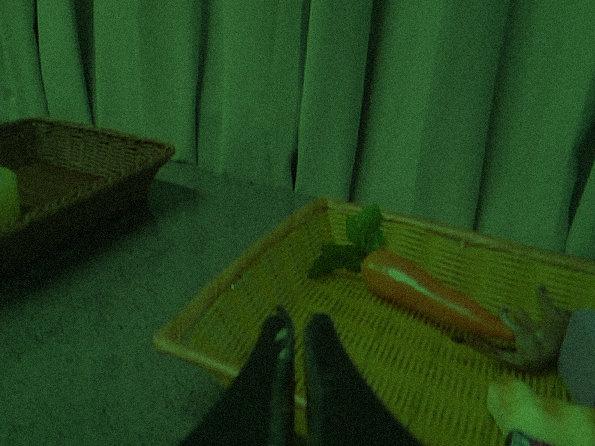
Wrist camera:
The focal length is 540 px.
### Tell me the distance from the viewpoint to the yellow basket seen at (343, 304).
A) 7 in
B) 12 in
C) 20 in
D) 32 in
C

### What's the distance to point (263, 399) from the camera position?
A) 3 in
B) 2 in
A

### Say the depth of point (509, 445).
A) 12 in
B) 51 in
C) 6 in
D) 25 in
A

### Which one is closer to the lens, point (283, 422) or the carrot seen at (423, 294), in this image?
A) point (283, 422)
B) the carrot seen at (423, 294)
A

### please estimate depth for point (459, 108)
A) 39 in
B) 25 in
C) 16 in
B

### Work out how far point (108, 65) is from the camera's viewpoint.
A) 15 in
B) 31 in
B

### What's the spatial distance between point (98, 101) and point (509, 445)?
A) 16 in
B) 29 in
B

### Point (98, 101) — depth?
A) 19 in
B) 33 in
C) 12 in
B

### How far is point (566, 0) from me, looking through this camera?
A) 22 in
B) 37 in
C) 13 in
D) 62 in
A

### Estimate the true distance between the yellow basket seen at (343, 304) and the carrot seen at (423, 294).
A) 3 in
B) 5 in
A

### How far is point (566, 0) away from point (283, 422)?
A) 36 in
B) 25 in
B

